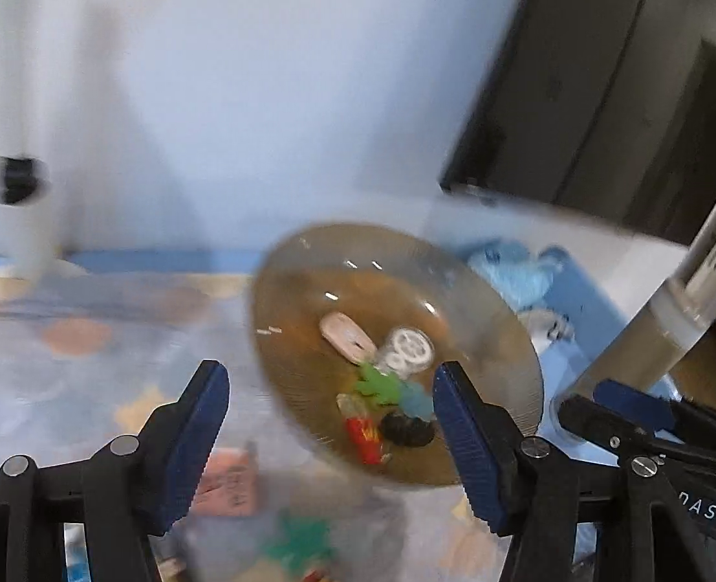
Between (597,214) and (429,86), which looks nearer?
(429,86)

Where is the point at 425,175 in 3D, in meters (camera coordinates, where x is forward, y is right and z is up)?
(0.435, 0.078, 0.131)

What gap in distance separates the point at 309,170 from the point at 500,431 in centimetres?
33.6

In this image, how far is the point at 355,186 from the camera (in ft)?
1.35

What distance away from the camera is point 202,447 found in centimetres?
8.7

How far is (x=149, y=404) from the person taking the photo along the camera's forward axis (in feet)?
0.84

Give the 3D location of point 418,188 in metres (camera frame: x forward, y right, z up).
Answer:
(0.446, 0.071, 0.118)

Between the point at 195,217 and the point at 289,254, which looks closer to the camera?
the point at 289,254

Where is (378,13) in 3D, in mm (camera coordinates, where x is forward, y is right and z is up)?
(279, 22, 235)

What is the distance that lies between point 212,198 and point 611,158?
44.1 cm

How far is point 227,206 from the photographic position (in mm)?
365

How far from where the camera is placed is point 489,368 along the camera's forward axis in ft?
1.25

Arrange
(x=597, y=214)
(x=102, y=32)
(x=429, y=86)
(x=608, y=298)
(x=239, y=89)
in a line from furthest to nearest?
(x=608, y=298), (x=597, y=214), (x=429, y=86), (x=239, y=89), (x=102, y=32)

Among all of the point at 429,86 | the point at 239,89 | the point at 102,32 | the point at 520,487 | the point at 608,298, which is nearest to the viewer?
the point at 520,487

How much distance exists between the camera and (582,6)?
0.729 ft

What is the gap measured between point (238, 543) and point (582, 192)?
472 mm

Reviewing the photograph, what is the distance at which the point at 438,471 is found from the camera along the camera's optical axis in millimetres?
261

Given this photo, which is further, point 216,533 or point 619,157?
point 619,157

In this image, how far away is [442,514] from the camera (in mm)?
274

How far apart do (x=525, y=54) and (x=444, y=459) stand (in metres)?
0.32

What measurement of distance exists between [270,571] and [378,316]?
26.1 cm

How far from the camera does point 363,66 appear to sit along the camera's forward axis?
313 mm

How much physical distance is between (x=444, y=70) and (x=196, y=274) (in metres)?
0.31
